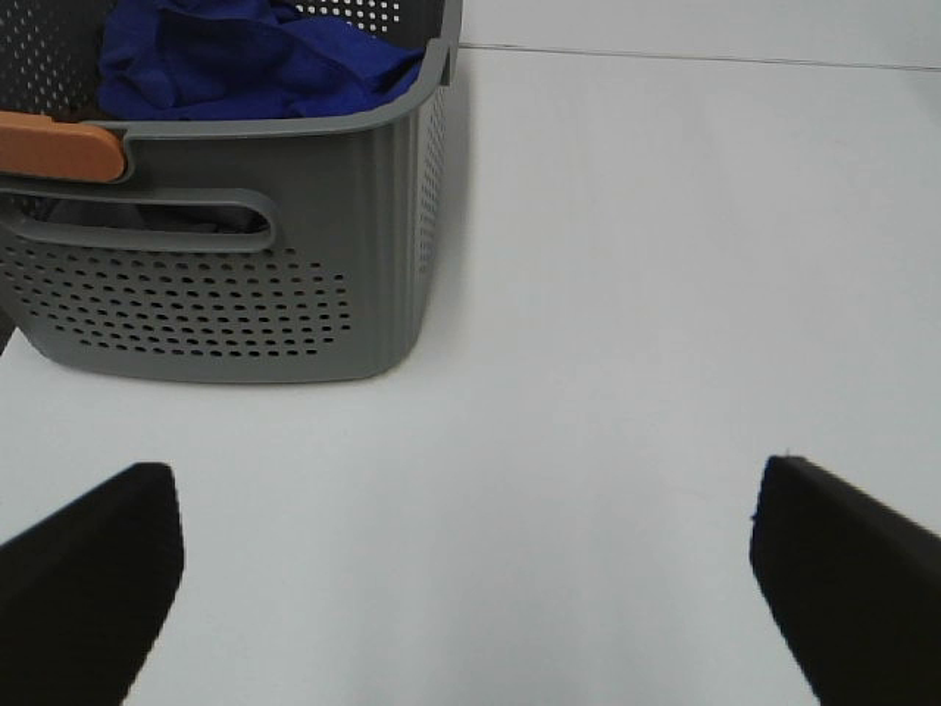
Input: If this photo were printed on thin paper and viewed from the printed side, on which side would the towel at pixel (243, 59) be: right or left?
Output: left
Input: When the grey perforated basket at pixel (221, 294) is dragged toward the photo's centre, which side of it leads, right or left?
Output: right
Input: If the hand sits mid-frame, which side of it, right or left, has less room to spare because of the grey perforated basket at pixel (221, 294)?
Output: left
